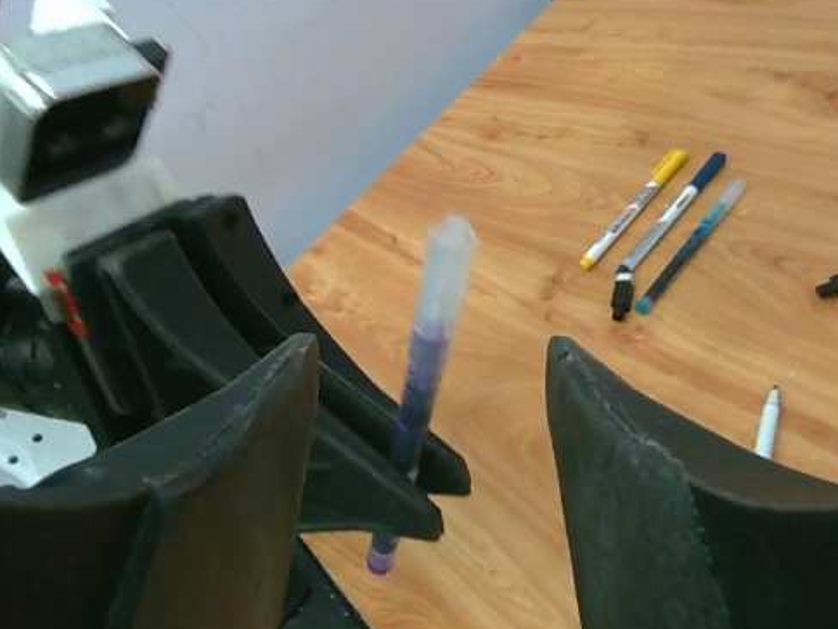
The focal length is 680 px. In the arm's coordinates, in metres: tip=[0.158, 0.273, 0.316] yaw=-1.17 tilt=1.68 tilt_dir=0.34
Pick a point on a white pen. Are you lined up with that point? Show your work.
White pen: at (771, 416)
Where the gripper would land if lowered straight down: below the image
Error right in the image ≈ 0.085 m
Error up in the image ≈ 0.138 m
Image right, in the arm's axes = (cos(yaw), sin(yaw)) = (cos(-1.17), sin(-1.17)) = (0.390, -0.921)
Image up, in the arm's axes = (-sin(yaw), cos(yaw)) = (0.921, 0.390)
Move = error right · image right + error up · image up = 0.085 · (0.390, -0.921) + 0.138 · (0.921, 0.390) = (0.160, -0.024) m
Goal = tip + move = (0.158, 0.273) + (0.160, -0.024) = (0.318, 0.249) m
Distance to move = √(0.160² + (-0.024)²) = 0.162 m
Lined up (within 0.02 m)? 0.162 ≥ 0.02, so no
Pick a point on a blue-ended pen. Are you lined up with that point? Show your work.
Blue-ended pen: at (451, 248)
Where the gripper would land if lowered straight down: below the image
Error right in the image ≈ 0.014 m
Error up in the image ≈ 0.021 m
Image right, in the arm's axes = (cos(yaw), sin(yaw)) = (cos(-1.17), sin(-1.17)) = (0.390, -0.921)
Image up, in the arm's axes = (-sin(yaw), cos(yaw)) = (0.921, 0.390)
Move = error right · image right + error up · image up = 0.014 · (0.390, -0.921) + 0.021 · (0.921, 0.390) = (0.025, -0.005) m
Goal = tip + move = (0.158, 0.273) + (0.025, -0.005) = (0.183, 0.268) m
Distance to move = √(0.025² + (-0.005)²) = 0.025 m
Lined up (within 0.02 m)? 0.025 ≥ 0.02, so no
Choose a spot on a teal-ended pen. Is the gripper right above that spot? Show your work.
Teal-ended pen: at (702, 234)
Where the gripper would land if lowered straight down: below the image
Error right in the image ≈ 0.092 m
Error up in the image ≈ 0.301 m
Image right, in the arm's axes = (cos(yaw), sin(yaw)) = (cos(-1.17), sin(-1.17)) = (0.390, -0.921)
Image up, in the arm's axes = (-sin(yaw), cos(yaw)) = (0.921, 0.390)
Move = error right · image right + error up · image up = 0.092 · (0.390, -0.921) + 0.301 · (0.921, 0.390) = (0.313, 0.033) m
Goal = tip + move = (0.158, 0.273) + (0.313, 0.033) = (0.471, 0.306) m
Distance to move = √(0.313² + 0.033²) = 0.315 m
Lined up (within 0.02 m)? 0.315 ≥ 0.02, so no
